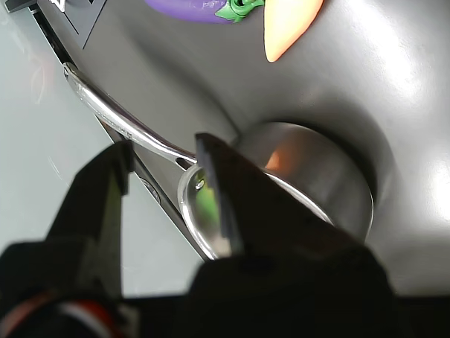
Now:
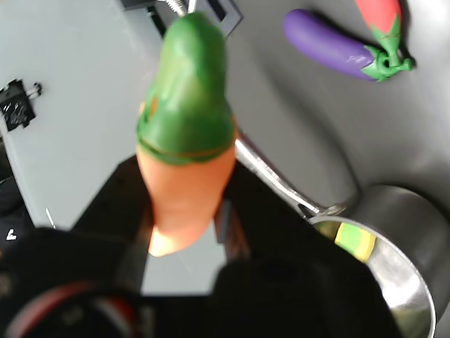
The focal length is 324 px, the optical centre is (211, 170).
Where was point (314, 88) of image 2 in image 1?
[180, 45]
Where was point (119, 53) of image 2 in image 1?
[8, 55]
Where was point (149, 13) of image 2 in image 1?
[33, 11]
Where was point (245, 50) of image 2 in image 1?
[115, 25]
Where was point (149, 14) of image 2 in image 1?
[33, 12]
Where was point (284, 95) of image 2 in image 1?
[155, 59]
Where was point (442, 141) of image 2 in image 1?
[317, 66]
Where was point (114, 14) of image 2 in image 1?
[1, 19]
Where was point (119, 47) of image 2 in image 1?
[7, 49]
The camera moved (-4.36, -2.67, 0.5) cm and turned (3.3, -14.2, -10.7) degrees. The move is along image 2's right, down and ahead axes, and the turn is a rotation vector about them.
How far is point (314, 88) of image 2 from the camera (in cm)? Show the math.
Match in image 1: (180, 45)
Lens distortion: too large to triangulate
Estimated depth ≈ 35.8 cm
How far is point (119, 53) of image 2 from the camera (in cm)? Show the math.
Match in image 1: (8, 55)
Lens distortion: too large to triangulate
Estimated depth ≈ 58.3 cm
